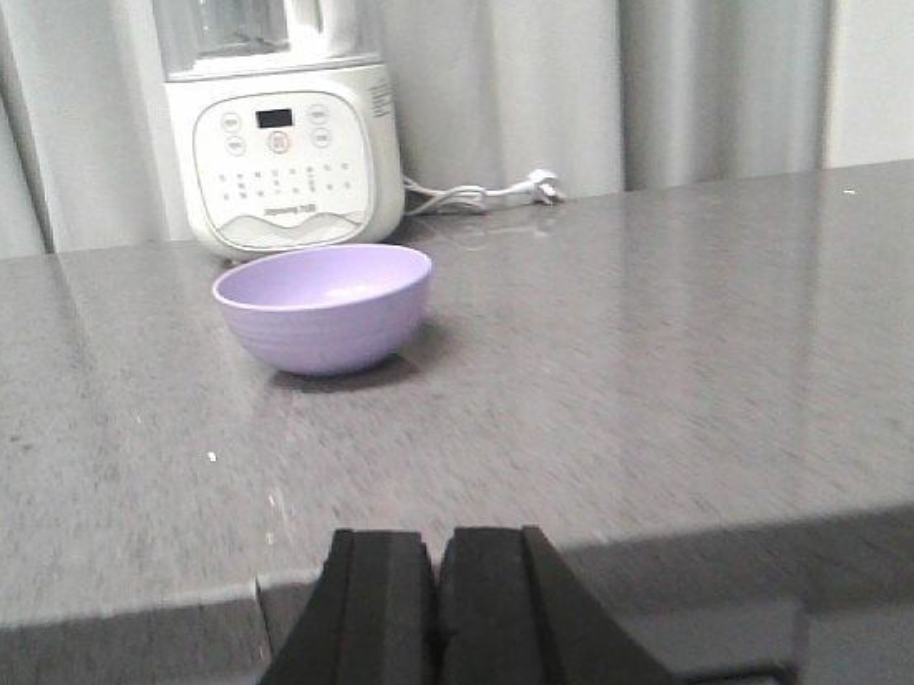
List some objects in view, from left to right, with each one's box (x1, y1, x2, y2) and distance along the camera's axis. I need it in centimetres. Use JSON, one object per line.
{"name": "purple bowl", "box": [212, 244, 431, 375], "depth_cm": 45.1}
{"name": "white power cord", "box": [403, 169, 566, 216], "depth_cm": 89.7}

